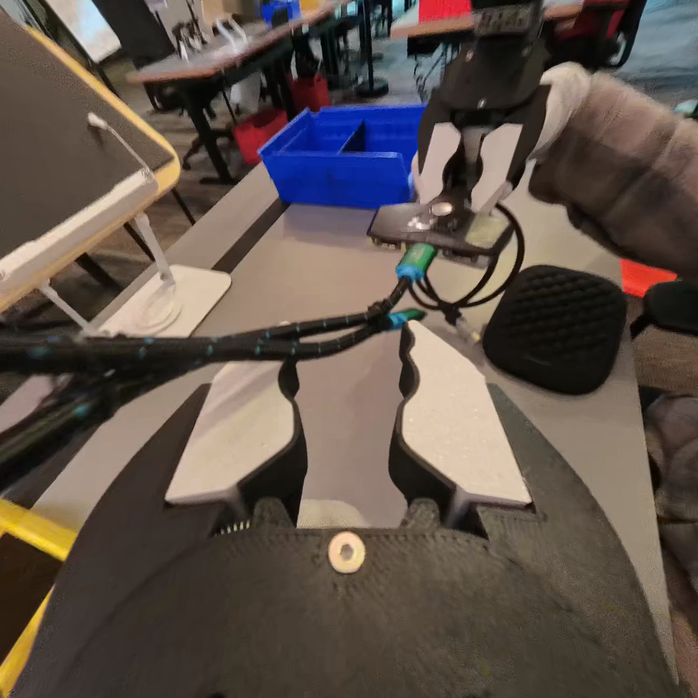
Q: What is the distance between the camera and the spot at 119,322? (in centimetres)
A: 47.2
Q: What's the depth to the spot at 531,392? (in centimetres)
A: 31.5
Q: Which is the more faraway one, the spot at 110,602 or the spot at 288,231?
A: spot at 288,231
